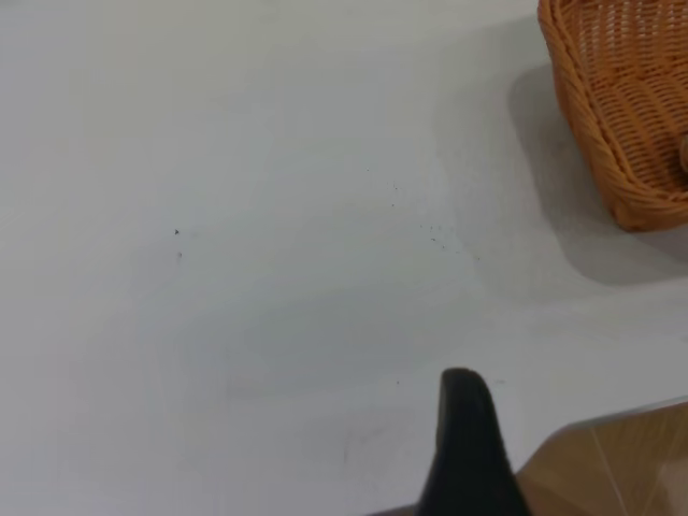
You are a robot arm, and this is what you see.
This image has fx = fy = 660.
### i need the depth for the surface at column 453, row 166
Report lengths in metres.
It's about 0.515 m away.

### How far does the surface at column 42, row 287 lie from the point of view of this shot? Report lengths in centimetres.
About 49.2 cm from the camera.

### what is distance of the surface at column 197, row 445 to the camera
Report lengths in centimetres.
43.2 cm.

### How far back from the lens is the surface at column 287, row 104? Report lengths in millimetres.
Looks like 554 mm.

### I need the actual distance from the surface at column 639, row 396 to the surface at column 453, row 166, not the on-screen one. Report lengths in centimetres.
It comes to 21.2 cm.

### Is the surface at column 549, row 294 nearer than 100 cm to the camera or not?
yep

